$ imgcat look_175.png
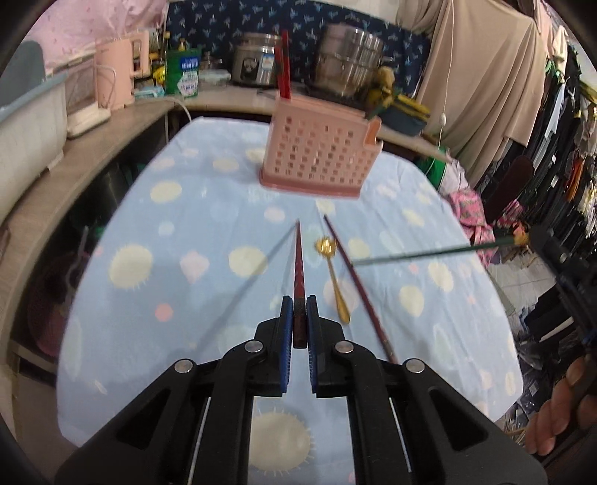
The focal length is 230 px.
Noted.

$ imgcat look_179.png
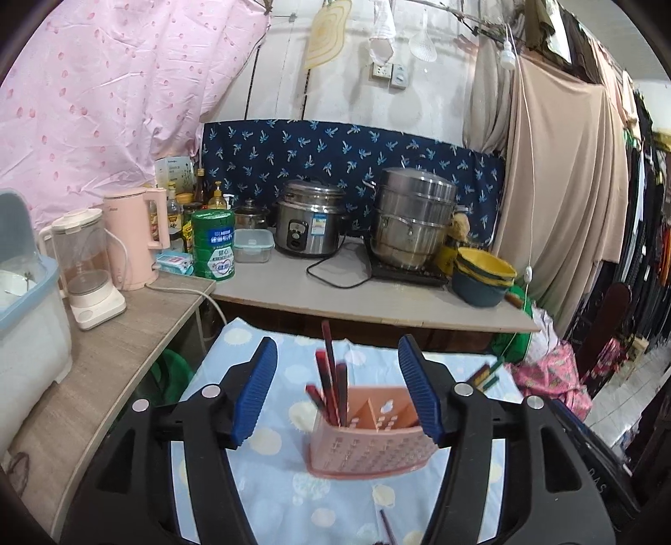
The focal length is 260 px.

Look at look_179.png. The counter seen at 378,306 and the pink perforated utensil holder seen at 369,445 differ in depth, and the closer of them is the pink perforated utensil holder.
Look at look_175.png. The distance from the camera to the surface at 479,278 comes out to 34.8 centimeters.
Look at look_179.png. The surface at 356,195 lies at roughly 110.7 centimeters from the camera.
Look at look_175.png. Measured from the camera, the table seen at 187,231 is 26.8 centimeters away.
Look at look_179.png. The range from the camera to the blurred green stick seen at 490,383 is 21.4 centimeters.
